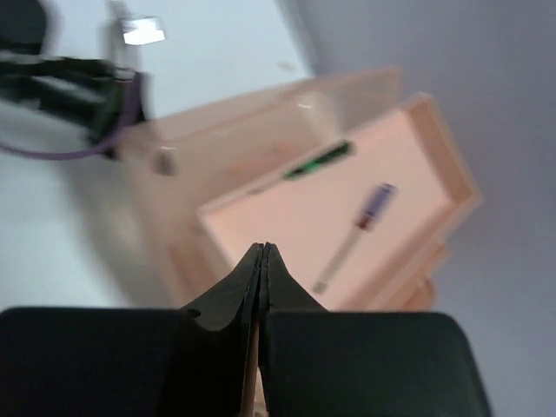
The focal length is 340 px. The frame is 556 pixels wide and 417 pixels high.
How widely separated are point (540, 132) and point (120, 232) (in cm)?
60.6

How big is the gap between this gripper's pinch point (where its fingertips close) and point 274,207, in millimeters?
230

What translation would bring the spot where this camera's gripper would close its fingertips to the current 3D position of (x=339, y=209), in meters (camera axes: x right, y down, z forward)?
(0.082, -0.021, 0.275)

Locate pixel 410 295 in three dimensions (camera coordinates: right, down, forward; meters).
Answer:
(0.238, 0.148, 0.611)

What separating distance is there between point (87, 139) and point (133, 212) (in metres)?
0.151

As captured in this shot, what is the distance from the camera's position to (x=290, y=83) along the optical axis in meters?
0.691

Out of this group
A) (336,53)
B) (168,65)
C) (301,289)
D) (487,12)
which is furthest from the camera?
(336,53)

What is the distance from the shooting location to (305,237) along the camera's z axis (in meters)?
0.391

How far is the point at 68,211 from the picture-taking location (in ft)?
1.459

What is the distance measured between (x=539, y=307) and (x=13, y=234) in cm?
78.4

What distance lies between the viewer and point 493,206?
559 mm

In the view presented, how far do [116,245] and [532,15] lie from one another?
0.629 m

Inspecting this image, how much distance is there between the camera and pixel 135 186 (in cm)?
49.4

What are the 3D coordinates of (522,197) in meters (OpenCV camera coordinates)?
(0.378, -0.025, 0.521)

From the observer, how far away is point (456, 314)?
2.270 ft

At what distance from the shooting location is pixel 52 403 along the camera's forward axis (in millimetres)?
29

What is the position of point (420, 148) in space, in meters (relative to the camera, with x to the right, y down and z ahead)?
(0.217, -0.099, 0.518)

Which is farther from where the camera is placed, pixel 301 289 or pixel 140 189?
pixel 140 189

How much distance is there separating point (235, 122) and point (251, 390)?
1.845 feet

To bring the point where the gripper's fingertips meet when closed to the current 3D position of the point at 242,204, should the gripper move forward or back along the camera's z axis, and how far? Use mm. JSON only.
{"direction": "forward", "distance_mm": 211}

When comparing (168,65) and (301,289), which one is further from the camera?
(168,65)

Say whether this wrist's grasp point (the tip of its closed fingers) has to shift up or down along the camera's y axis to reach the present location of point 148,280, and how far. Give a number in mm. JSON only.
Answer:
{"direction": "down", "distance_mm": 78}

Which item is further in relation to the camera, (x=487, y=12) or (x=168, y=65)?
(x=168, y=65)

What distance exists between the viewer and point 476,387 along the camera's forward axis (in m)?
0.031

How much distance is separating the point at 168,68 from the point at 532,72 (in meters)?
0.537

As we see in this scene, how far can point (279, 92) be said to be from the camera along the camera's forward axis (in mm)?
670

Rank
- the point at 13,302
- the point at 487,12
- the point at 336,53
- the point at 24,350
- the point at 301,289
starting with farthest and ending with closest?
the point at 336,53 → the point at 487,12 → the point at 13,302 → the point at 301,289 → the point at 24,350
